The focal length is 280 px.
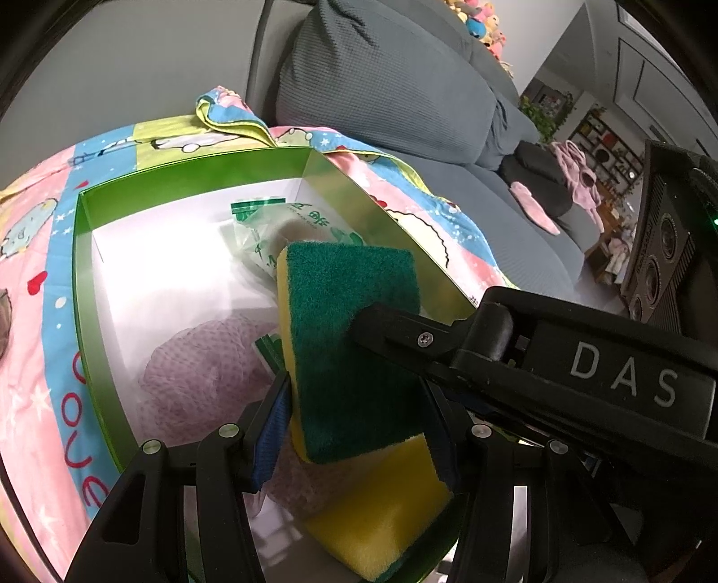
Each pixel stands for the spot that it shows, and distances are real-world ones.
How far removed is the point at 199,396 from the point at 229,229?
0.511ft

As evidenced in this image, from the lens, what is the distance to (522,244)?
559mm

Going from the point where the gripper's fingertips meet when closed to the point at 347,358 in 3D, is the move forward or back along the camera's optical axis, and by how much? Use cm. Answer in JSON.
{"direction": "back", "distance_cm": 2.2}

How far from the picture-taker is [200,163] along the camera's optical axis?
0.528 feet

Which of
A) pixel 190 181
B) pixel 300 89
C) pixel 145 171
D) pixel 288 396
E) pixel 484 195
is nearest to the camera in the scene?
pixel 288 396

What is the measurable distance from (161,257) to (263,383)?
0.139 m

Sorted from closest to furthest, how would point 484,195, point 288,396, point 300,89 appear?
point 288,396 → point 300,89 → point 484,195

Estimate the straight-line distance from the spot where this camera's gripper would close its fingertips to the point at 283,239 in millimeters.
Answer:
109

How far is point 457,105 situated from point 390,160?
349 mm

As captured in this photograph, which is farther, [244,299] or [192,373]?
[244,299]

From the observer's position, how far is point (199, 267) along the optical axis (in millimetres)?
187

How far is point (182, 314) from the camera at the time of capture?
0.537 feet

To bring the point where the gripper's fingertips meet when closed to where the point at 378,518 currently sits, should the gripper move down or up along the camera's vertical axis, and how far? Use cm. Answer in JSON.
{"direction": "down", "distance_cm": 5.4}

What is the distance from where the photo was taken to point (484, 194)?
25.79 inches

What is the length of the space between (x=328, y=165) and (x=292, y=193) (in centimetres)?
5.2

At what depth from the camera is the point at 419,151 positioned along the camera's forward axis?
584mm

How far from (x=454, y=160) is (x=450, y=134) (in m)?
0.122

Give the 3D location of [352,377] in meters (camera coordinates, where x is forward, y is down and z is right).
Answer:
(0.108, 0.028, -0.001)

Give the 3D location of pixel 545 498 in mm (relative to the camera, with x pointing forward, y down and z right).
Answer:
(49, 52, 51)

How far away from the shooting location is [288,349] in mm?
104

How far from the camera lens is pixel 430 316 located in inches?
7.77

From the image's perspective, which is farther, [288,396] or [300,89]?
[300,89]

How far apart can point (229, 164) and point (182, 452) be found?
0.655ft

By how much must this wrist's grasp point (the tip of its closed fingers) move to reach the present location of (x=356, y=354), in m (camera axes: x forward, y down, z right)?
(-0.020, -0.016, 0.000)

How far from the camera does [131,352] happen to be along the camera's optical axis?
0.134 m

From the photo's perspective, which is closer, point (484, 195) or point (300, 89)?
point (300, 89)

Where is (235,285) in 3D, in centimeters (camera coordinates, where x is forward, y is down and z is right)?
(19.3, -1.6, -9.0)
